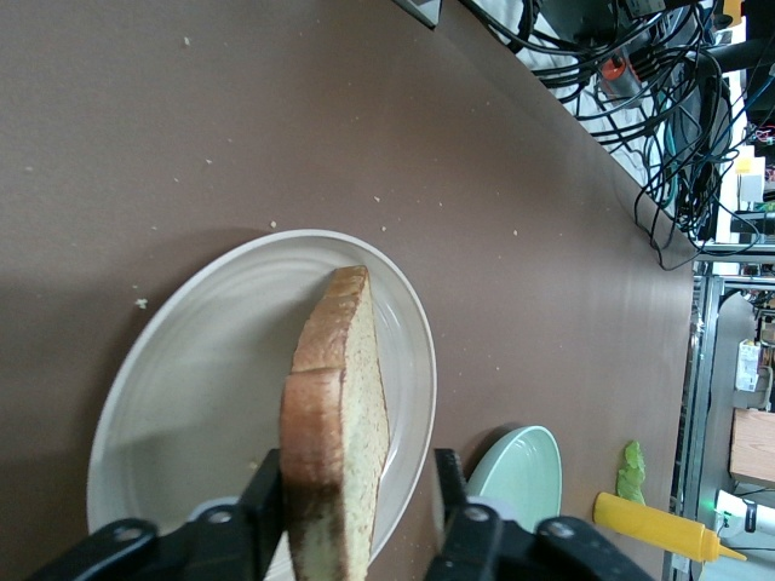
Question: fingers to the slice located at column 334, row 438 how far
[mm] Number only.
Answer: 42

